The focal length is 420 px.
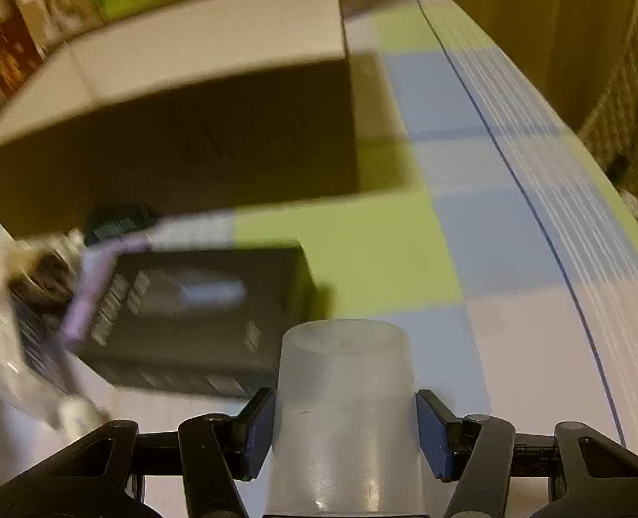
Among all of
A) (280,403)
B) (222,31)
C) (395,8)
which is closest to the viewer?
(280,403)

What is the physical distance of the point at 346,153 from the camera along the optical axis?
286 mm

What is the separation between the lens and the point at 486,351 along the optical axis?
22.5 centimetres

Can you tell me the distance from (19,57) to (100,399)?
0.613 meters

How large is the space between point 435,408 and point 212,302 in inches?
5.63

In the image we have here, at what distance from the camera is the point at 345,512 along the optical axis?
9.3cm

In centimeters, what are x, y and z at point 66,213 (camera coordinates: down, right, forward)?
(-4.3, -21.6, 32.1)

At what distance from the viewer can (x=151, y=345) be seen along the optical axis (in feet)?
0.682

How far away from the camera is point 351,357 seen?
0.128m

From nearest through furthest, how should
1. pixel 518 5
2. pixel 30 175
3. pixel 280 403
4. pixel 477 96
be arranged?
pixel 280 403 < pixel 30 175 < pixel 477 96 < pixel 518 5

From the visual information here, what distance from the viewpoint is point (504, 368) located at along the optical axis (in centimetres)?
21.7

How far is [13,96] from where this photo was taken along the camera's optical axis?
1.101ft

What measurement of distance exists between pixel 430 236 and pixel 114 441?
24.5 centimetres

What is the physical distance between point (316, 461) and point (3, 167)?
33.2 centimetres

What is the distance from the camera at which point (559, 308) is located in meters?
0.234

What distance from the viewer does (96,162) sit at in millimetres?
280

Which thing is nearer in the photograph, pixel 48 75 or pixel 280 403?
pixel 280 403

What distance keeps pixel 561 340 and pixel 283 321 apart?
0.161 m

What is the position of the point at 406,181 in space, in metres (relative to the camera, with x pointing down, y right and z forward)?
(-0.060, 0.067, 0.321)

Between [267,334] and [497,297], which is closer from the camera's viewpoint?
[267,334]

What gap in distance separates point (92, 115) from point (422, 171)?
24.8 cm

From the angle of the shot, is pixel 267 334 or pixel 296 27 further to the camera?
pixel 296 27

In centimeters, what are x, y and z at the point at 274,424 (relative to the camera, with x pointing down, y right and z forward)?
(4.8, -1.4, 11.9)
